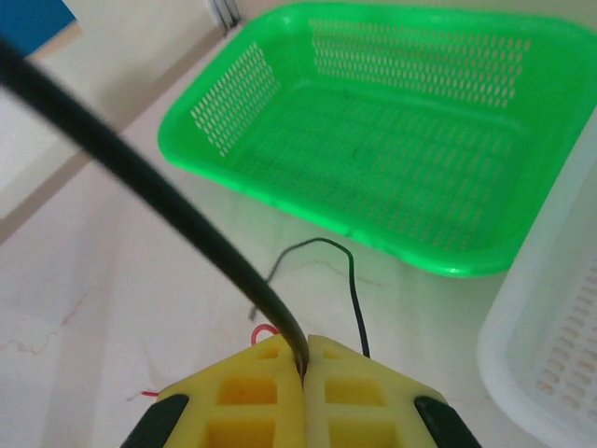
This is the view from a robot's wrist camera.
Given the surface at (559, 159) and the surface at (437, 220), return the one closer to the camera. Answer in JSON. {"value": "surface at (559, 159)"}
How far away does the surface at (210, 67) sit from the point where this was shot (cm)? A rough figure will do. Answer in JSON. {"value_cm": 42}
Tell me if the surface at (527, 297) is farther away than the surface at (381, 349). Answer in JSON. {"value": false}
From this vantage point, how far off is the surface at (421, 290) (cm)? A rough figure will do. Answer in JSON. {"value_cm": 32}
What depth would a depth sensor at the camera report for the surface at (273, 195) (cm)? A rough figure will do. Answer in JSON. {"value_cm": 30}
